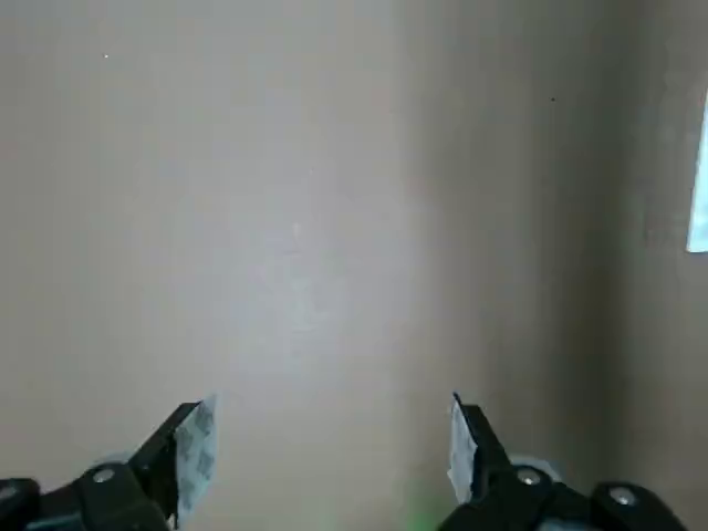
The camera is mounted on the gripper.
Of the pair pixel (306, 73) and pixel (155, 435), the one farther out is pixel (306, 73).
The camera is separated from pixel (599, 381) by 592 mm.
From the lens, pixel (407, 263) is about 569 mm away.
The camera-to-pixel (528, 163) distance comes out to 532 mm.
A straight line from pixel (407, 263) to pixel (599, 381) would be 316 mm long.
